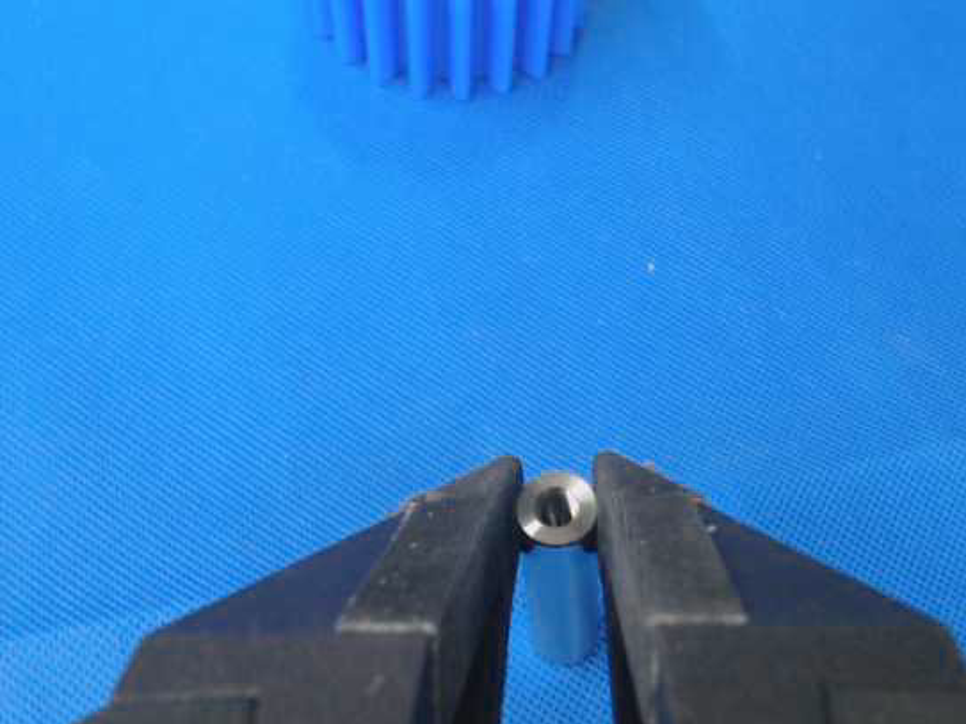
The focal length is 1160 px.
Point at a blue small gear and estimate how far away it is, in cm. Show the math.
Location: (459, 43)
Edge pixels: (337, 49), (571, 49)
Size in pixels = 571 - 337 = 234 px
Actual size ~ 5.2 cm
Distance from the camera = focal length * actual size / size in pixels = 1160 * 5.2 / 234 = 25.8 cm
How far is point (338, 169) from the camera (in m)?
0.244
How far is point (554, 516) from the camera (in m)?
0.156
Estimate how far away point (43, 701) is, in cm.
18.3
